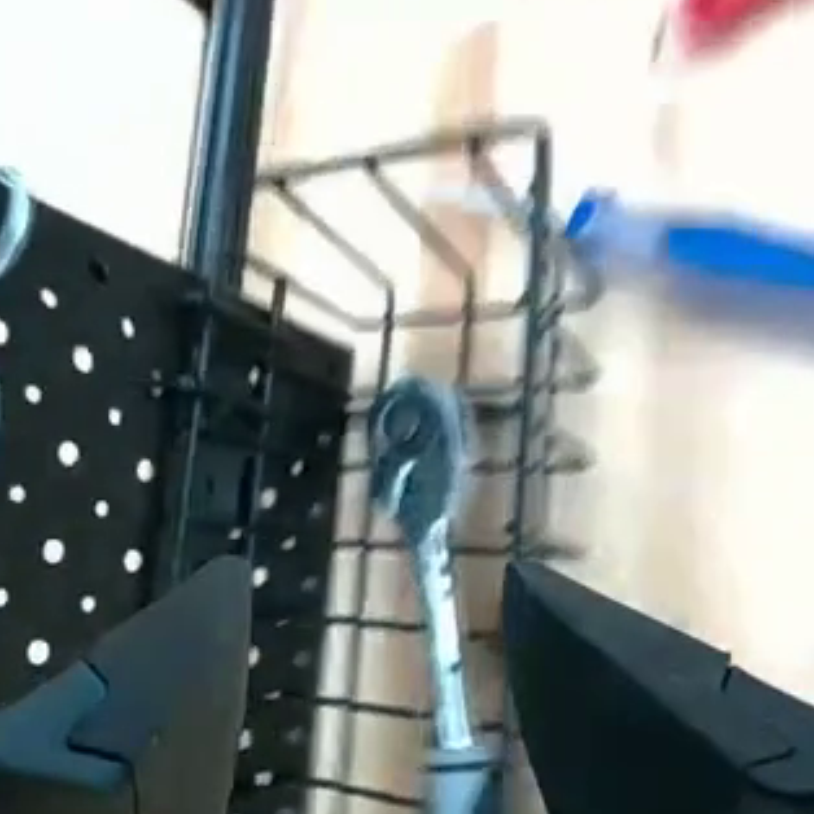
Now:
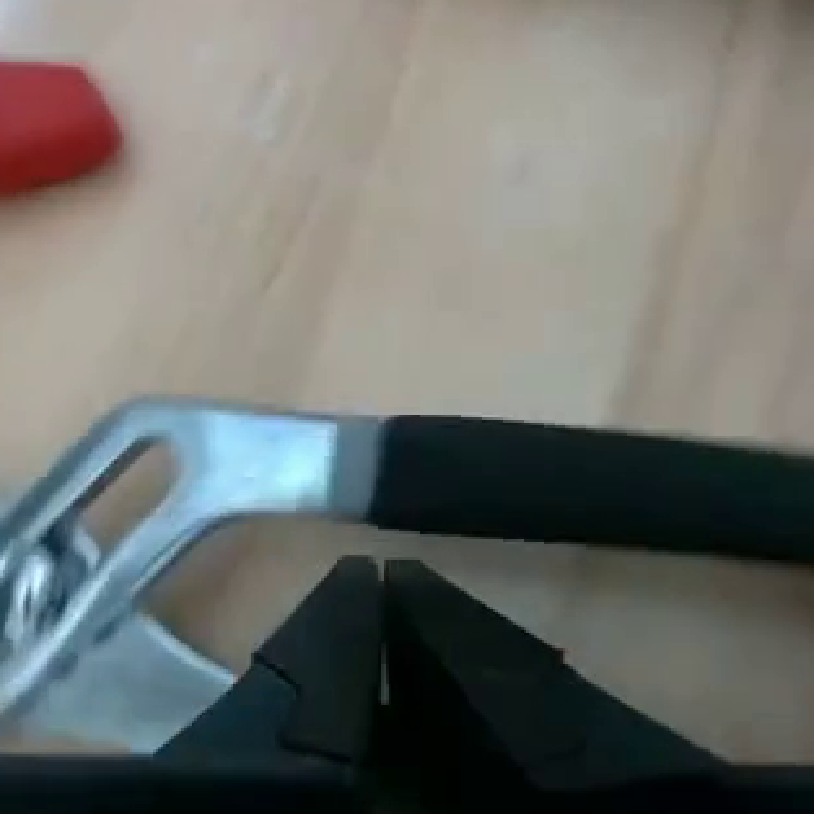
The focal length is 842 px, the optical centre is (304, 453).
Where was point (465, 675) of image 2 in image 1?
on the gripper
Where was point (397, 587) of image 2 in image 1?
on the gripper
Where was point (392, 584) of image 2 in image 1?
on the gripper
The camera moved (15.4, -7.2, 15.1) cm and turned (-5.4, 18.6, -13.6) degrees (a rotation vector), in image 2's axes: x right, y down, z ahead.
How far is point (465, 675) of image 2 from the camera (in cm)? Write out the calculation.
In image 1: it moves with the camera, so can't triangulate
Depth ~ 7.2 cm
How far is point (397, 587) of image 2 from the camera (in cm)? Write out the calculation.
In image 1: it moves with the camera, so can't triangulate
Depth ~ 9.5 cm
